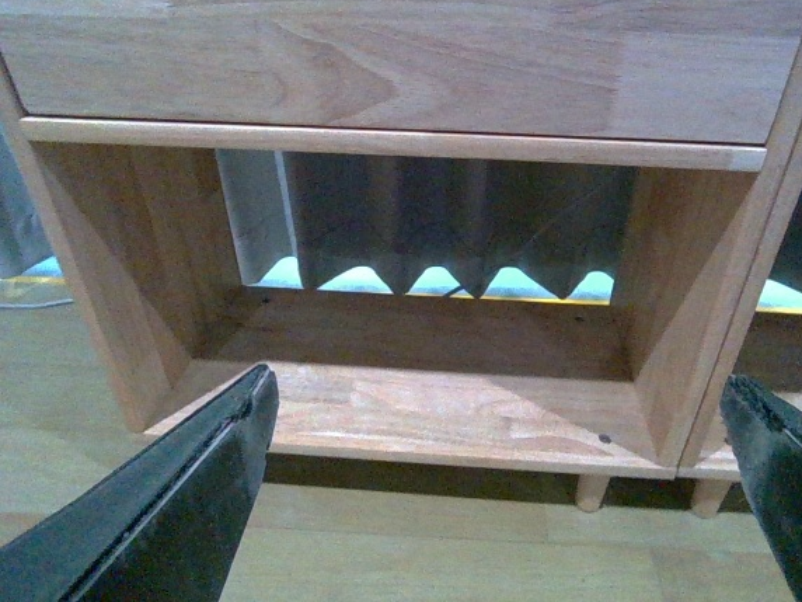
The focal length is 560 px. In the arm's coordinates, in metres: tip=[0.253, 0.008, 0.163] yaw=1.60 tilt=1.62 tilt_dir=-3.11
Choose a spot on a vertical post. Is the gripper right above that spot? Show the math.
Vertical post: at (785, 209)
Going straight down, the gripper lands: below the picture
Offset right in the picture ≈ 0.244 m
Offset up in the picture ≈ 0.306 m
Picture right, in the arm's axes = (cos(yaw), sin(yaw)) = (cos(1.60), sin(1.60)) = (-0.029, 1.000)
Picture up, in the arm's axes = (-sin(yaw), cos(yaw)) = (-1.000, -0.029)
Move = offset right · picture right + offset up · picture up = 0.244 · (-0.029, 1.000) + 0.306 · (-1.000, -0.029) = (-0.313, 0.235) m
Target = tip + move = (0.253, 0.008) + (-0.313, 0.235) = (-0.060, 0.243) m
Distance to move = √((-0.313)² + 0.235²) = 0.391 m
Lined up (within 0.02 m)? 0.391 ≥ 0.02, so no
